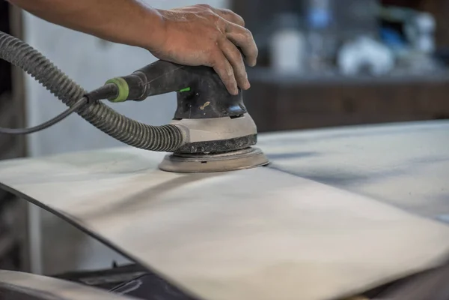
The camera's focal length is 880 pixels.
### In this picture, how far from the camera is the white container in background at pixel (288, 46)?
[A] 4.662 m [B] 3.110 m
B

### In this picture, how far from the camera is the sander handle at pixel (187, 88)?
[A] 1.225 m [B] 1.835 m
A

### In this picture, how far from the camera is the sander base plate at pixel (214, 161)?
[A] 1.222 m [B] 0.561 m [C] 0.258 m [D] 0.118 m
A

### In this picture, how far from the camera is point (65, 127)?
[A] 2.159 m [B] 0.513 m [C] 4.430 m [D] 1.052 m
A

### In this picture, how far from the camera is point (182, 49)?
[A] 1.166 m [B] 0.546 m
A

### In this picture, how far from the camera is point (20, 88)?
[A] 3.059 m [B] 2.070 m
B

